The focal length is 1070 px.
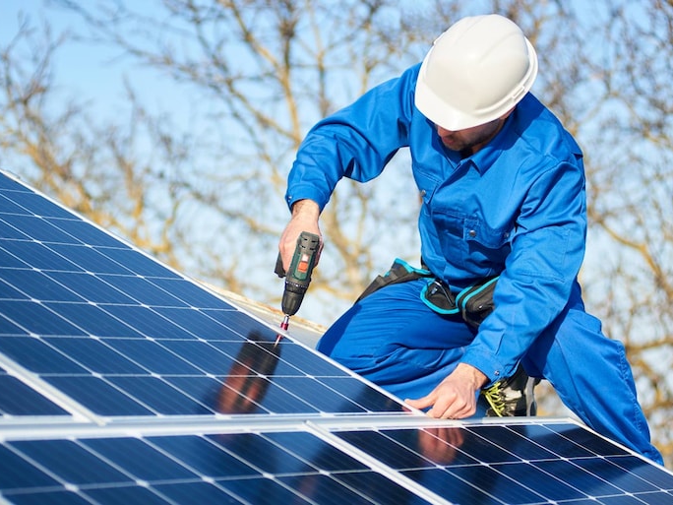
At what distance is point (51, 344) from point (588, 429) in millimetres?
2740

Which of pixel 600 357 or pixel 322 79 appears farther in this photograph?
pixel 322 79

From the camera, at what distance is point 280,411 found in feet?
12.7

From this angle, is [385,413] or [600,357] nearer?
[385,413]

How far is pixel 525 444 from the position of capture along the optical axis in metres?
4.53

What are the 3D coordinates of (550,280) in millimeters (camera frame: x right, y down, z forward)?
(959, 124, 4822)

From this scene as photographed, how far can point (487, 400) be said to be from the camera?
19.0 feet

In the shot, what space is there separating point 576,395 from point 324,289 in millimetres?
14970

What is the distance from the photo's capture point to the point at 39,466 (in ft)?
8.83

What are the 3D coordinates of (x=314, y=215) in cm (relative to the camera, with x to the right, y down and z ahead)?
(-11, -18, 519)

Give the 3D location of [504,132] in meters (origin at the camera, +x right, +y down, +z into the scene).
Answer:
(0.81, -0.58, 5.22)

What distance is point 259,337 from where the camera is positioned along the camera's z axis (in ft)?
15.4

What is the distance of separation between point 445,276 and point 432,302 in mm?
185

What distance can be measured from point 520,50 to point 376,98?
0.93 m

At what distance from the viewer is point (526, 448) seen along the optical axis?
4474 millimetres

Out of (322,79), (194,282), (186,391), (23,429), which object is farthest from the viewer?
(322,79)

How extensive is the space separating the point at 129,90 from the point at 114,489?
60.8 feet

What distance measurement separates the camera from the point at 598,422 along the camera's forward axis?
210 inches

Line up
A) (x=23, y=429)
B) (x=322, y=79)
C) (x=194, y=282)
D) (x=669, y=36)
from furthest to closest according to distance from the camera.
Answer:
(x=322, y=79), (x=669, y=36), (x=194, y=282), (x=23, y=429)

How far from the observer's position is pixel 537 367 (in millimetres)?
5539

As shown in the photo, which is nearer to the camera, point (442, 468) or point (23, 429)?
point (23, 429)

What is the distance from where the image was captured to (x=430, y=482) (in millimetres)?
3681

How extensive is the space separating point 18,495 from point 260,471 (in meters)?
0.93
